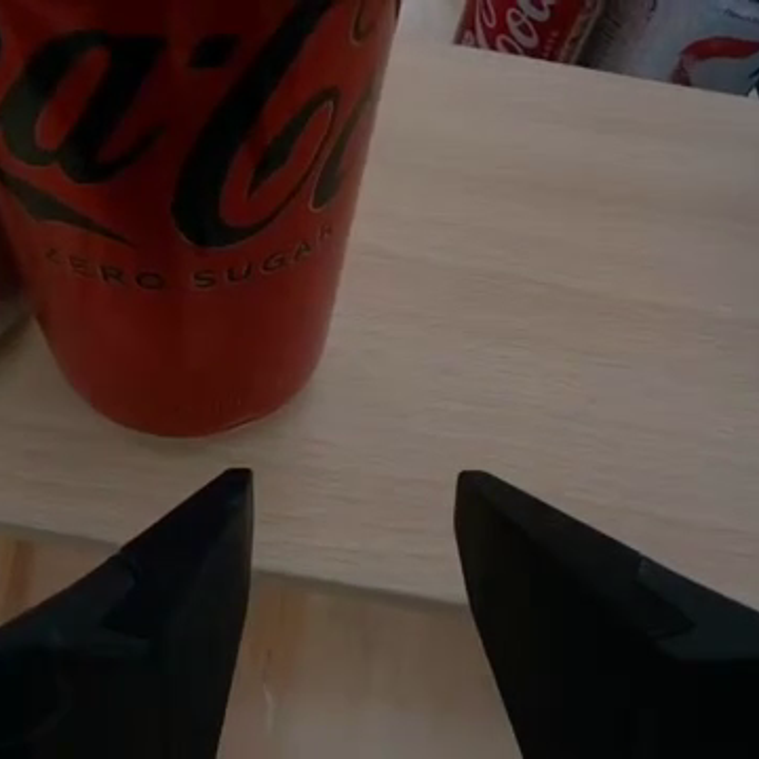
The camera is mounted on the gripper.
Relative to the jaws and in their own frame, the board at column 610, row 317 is 8 cm to the right, 1 cm up and 9 cm forward.
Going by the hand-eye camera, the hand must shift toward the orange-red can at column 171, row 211 up.
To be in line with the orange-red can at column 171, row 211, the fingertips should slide 3 cm to the left.
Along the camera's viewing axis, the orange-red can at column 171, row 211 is 9 cm out.
